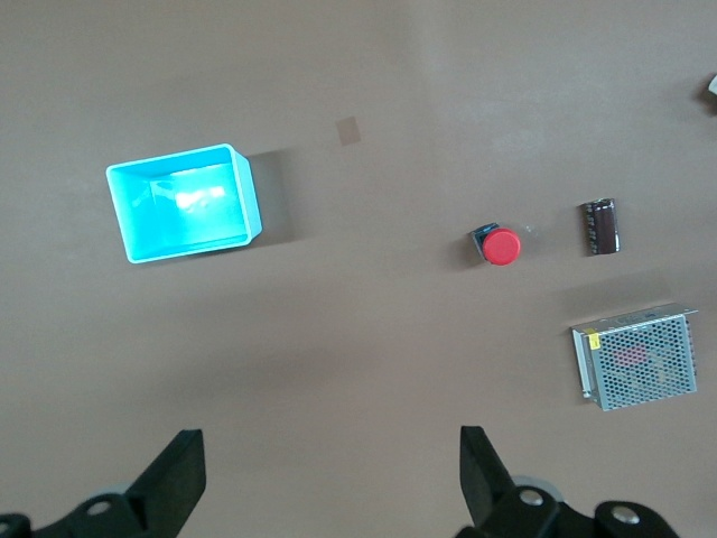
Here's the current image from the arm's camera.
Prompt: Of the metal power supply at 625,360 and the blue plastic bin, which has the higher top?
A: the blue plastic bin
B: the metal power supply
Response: A

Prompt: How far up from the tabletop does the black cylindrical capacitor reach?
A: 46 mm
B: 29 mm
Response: B

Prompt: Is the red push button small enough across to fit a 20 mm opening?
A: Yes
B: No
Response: B

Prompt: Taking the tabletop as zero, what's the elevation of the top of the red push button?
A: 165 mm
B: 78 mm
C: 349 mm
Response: B

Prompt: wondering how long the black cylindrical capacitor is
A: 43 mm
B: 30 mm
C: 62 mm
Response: C

